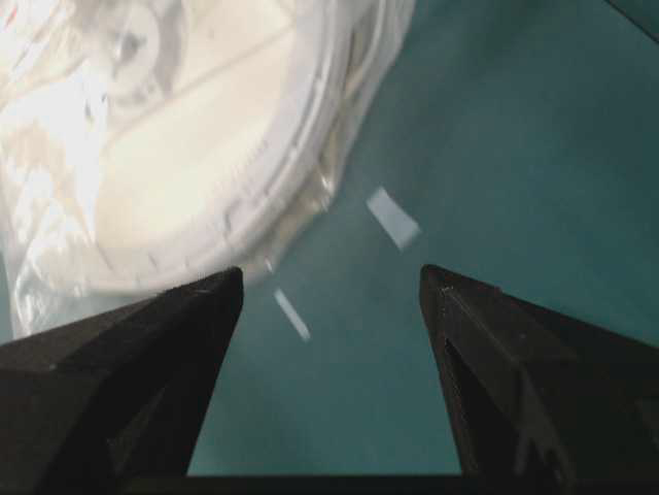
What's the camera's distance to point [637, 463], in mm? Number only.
77
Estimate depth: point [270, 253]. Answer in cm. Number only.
22.6
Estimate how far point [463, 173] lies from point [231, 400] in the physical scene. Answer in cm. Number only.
10.8
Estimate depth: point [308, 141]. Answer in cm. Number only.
21.6
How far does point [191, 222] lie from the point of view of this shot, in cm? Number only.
23.4
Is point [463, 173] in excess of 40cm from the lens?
no
